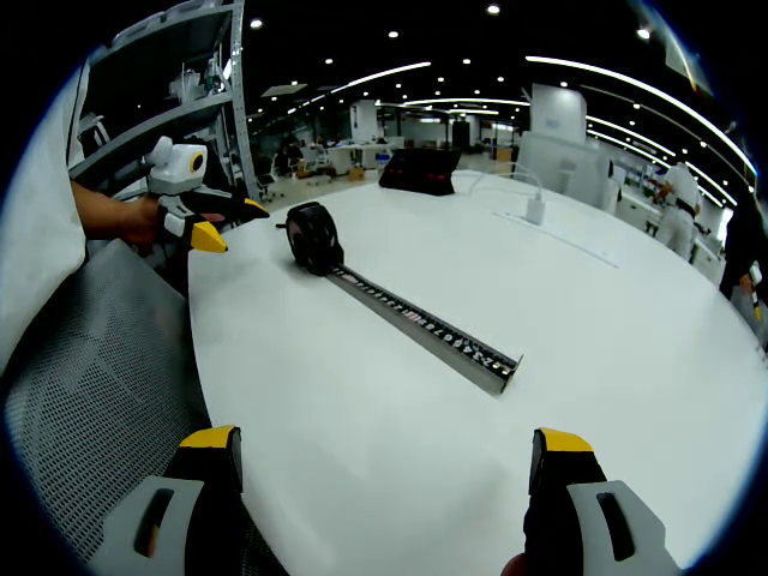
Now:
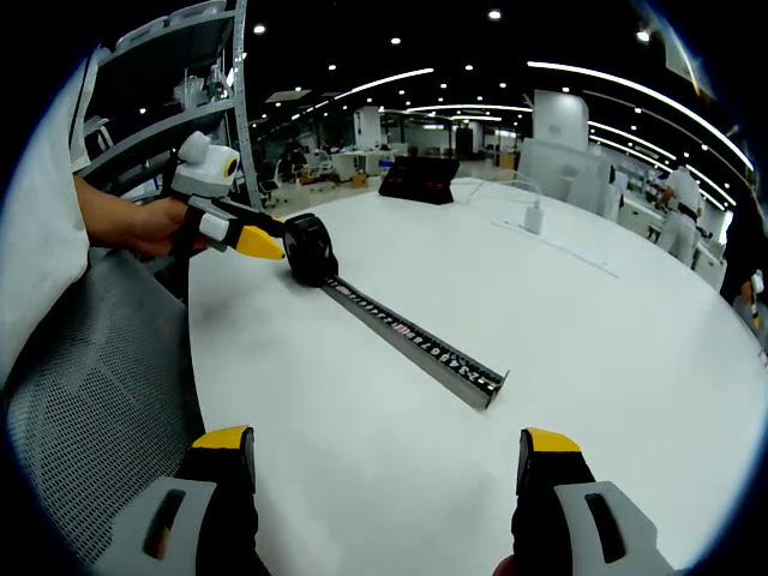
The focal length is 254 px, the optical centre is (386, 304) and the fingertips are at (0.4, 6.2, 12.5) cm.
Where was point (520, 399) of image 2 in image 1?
[532, 384]
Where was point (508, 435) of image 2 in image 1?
[521, 422]
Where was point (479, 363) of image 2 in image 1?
[492, 348]
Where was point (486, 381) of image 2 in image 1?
[501, 366]
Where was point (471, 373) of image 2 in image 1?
[484, 359]
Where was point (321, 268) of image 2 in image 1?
[326, 257]
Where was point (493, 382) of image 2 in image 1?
[508, 367]
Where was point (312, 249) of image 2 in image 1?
[319, 237]
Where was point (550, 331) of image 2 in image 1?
[558, 319]
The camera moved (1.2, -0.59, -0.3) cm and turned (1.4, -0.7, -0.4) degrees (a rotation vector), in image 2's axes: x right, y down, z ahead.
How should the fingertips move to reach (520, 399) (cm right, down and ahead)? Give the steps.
Match in image 1: (532, 384)
Lens distortion: too large to triangulate
Depth ≈ 17.1 cm
Right of the camera ≈ 10.5 cm
Down from the camera ≈ 7.4 cm
Offset = (right, down, depth) - fingertips = (10.5, 7.4, 17.1) - (0.4, 6.2, 12.5) = (10.1, 1.2, 4.6) cm
Is that point where the fingertips would close? no
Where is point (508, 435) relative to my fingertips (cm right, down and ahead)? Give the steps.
Match in image 1: (521, 422)
Lens distortion: too large to triangulate
Depth ≈ 14.8 cm
Right of the camera ≈ 8.6 cm
Down from the camera ≈ 9.2 cm
Offset = (right, down, depth) - fingertips = (8.6, 9.2, 14.8) - (0.4, 6.2, 12.5) = (8.2, 3.0, 2.3) cm
Is that point where the fingertips would close? no
